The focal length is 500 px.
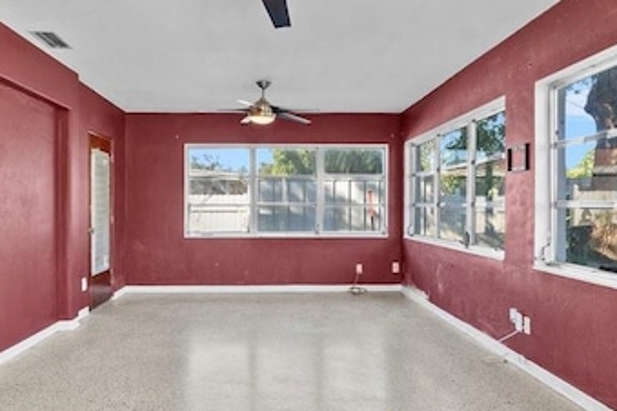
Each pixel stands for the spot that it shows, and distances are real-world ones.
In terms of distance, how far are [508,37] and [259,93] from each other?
301cm

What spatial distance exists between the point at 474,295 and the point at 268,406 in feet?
8.44

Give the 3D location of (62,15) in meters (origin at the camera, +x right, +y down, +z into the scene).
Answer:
(-1.80, -1.39, 3.62)

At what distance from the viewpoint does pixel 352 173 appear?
7711mm

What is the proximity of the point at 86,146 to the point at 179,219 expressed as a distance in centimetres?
202

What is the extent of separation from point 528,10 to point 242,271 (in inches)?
205

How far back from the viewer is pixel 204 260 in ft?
24.6

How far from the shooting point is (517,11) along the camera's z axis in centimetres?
368

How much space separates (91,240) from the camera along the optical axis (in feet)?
19.7

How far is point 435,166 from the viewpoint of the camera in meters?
6.28

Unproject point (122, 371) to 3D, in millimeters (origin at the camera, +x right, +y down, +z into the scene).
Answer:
(-1441, 1287, 3856)

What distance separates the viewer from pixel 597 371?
3105 millimetres

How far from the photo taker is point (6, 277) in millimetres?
4120

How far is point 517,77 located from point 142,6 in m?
2.92

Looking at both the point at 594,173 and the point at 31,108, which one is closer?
the point at 594,173

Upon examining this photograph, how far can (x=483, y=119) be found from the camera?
498cm

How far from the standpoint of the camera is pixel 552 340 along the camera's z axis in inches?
141

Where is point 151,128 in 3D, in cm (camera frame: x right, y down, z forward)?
(-235, -116, 745)

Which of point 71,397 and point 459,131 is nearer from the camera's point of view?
point 71,397

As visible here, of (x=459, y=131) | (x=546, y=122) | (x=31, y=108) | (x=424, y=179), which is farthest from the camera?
(x=424, y=179)

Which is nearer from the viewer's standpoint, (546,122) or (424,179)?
(546,122)

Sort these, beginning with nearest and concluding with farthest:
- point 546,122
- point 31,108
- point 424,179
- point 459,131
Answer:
point 546,122, point 31,108, point 459,131, point 424,179

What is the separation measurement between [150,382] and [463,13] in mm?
3511
